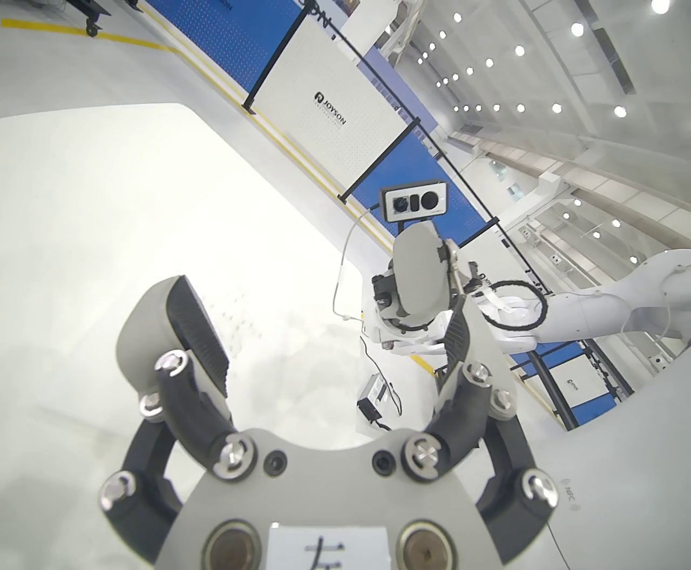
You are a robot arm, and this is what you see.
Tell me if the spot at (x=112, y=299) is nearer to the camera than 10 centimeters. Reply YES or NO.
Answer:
NO
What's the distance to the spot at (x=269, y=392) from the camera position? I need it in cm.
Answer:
31.6 centimeters
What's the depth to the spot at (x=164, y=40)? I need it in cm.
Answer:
224.2 centimeters
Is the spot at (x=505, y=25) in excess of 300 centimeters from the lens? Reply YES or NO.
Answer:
YES
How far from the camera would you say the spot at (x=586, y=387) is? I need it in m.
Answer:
3.991 meters
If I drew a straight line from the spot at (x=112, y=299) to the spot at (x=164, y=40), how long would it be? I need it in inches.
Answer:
133.4 inches
